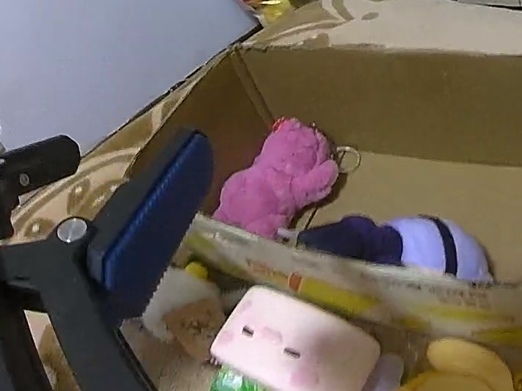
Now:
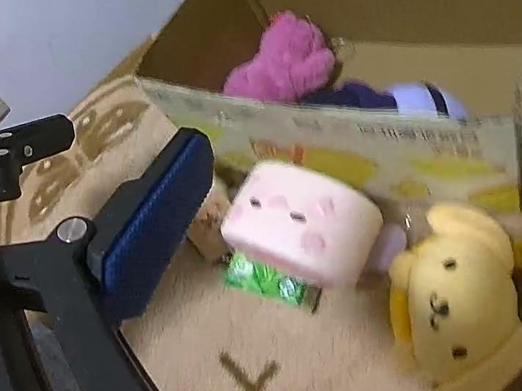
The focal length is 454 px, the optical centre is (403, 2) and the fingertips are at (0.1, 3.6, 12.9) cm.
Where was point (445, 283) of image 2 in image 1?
out of view
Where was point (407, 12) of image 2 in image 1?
[419, 129]
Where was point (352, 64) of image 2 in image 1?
[357, 177]
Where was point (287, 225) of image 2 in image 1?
[280, 358]
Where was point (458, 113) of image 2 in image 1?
[468, 261]
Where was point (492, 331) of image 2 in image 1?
out of view
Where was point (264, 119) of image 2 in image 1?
[261, 249]
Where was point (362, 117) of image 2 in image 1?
[365, 268]
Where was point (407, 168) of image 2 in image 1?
[410, 308]
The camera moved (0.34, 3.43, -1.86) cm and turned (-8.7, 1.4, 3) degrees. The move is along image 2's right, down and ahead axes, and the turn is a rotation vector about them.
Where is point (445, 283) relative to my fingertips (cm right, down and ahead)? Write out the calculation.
In image 1: out of view, so can't triangulate
Estimated depth ~ 18.6 cm
Right of the camera ~ 2.0 cm
Down from the camera ~ 13.4 cm
From the fingertips = (right, down, depth) - fingertips = (2.0, 13.4, 18.6) - (0.1, 3.6, 12.9) = (1.9, 9.8, 5.7) cm
Would closing now pinch that exact spot? no
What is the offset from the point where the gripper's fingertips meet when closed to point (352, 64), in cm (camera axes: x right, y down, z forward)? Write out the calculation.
In image 1: (357, 177)
Lens distortion: too large to triangulate
Estimated depth ~ 37.7 cm
Right of the camera ~ -4.2 cm
Down from the camera ~ 5.3 cm
From the fingertips = (right, down, depth) - fingertips = (-4.2, 5.3, 37.7) - (0.1, 3.6, 12.9) = (-4.3, 1.7, 24.8) cm
Would closing now pinch that exact spot? no
